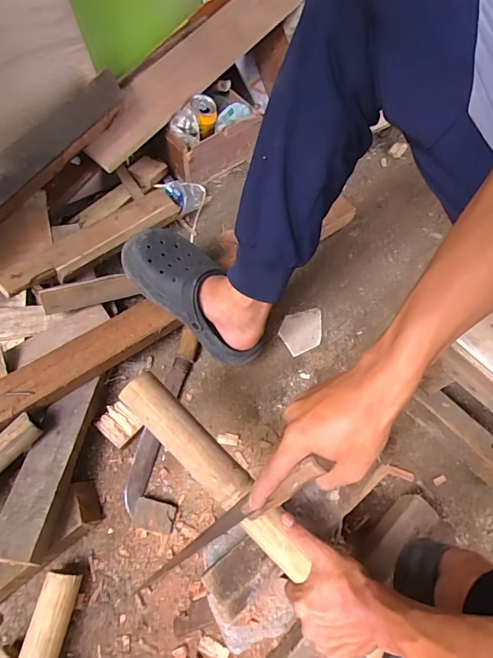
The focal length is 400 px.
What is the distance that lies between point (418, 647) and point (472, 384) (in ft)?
0.999

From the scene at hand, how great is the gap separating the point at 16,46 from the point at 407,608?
0.933m

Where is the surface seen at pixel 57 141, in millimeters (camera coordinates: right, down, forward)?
(-310, -307, 650)

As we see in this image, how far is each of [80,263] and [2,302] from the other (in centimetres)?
16.1

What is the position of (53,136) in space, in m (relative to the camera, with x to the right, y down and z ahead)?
(-0.313, -0.311, 0.644)

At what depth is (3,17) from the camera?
0.623 meters

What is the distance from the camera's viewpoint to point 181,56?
80.1 cm

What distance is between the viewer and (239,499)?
451mm

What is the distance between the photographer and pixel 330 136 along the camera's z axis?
416 millimetres

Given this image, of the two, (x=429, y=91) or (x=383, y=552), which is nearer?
(x=429, y=91)

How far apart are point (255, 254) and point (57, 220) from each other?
480 millimetres

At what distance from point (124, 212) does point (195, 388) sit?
1.145 ft

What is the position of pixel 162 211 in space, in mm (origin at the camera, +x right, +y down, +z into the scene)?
(-161, -225, 763)

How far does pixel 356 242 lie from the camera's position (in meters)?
0.834

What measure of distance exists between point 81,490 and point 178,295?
31.6 centimetres

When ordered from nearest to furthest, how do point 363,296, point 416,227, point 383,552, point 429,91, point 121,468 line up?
point 429,91, point 383,552, point 121,468, point 363,296, point 416,227

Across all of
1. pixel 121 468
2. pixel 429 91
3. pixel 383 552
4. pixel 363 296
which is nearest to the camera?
pixel 429 91

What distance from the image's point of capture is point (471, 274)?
10.96 inches

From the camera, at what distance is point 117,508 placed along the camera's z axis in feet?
1.949

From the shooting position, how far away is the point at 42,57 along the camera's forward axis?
682 millimetres

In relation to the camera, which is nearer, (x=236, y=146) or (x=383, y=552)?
(x=383, y=552)

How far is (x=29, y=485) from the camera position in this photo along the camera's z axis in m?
0.535
